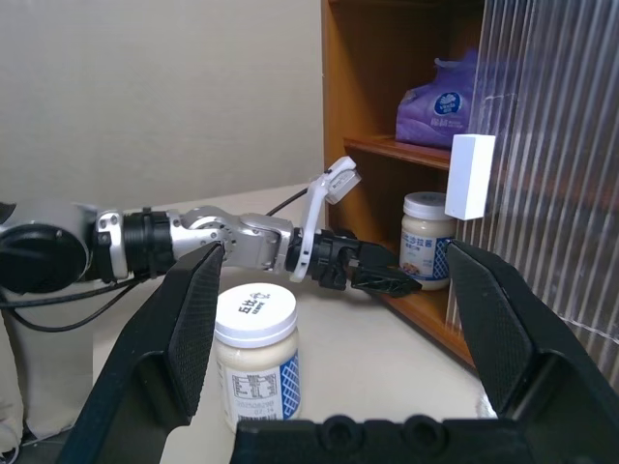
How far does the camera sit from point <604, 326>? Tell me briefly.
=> About 219 millimeters from the camera.
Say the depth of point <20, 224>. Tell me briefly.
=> I'd say 272 millimeters.
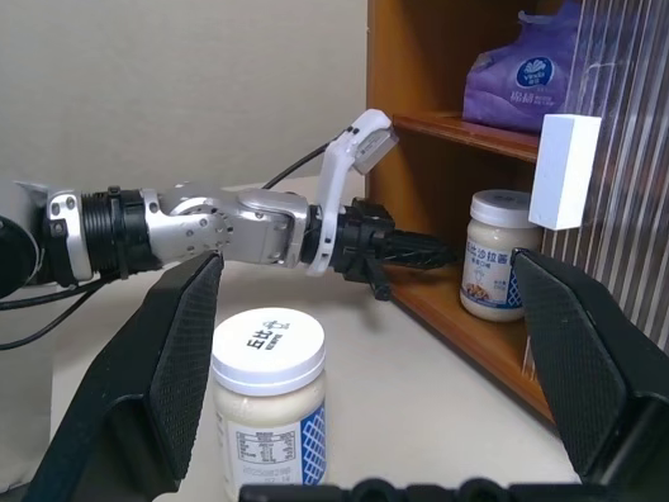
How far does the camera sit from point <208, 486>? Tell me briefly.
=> About 282 millimeters from the camera.
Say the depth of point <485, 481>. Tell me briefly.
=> I'd say 63 millimeters.
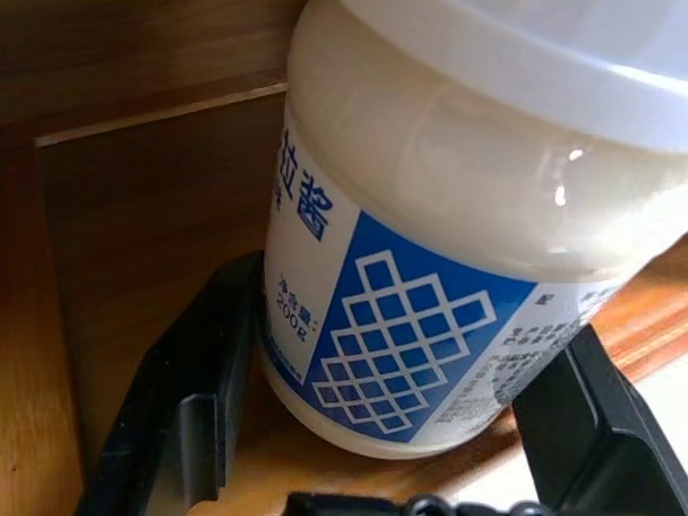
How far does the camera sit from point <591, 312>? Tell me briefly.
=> About 67 millimeters from the camera.
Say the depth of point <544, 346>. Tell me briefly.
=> I'd say 69 millimeters.
